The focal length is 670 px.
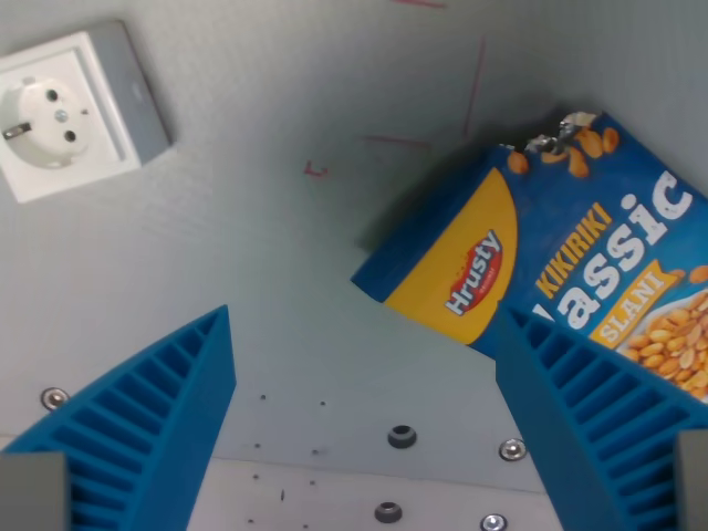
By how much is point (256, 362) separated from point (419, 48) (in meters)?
0.197

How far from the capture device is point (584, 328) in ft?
1.140

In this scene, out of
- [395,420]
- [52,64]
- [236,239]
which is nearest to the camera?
[52,64]

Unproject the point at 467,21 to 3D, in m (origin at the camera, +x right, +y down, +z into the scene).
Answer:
(0.052, -0.119, 0.318)

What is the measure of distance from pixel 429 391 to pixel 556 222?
13.4 centimetres

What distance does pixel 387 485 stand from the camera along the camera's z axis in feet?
1.406

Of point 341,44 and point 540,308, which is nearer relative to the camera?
point 341,44

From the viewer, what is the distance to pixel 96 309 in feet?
1.248

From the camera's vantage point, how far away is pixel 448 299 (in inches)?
13.34

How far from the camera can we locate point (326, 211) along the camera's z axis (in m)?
0.356

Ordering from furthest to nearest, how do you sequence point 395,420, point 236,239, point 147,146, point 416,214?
point 395,420 → point 236,239 → point 416,214 → point 147,146

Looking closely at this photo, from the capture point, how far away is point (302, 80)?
329 mm

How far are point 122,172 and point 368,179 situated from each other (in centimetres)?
12.1

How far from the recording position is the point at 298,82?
0.329 metres

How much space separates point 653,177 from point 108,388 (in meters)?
0.272

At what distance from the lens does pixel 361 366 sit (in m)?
0.395

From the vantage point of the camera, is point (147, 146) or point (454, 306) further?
point (454, 306)

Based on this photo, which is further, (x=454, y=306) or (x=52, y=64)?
(x=454, y=306)

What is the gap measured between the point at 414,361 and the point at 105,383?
0.288 metres

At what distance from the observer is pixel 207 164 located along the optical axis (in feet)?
1.135

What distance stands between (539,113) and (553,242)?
65mm

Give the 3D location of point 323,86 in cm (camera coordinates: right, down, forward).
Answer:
(-1.7, -9.1, 33.0)

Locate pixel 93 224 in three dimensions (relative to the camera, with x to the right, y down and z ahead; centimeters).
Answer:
(-14.1, -2.6, 36.0)
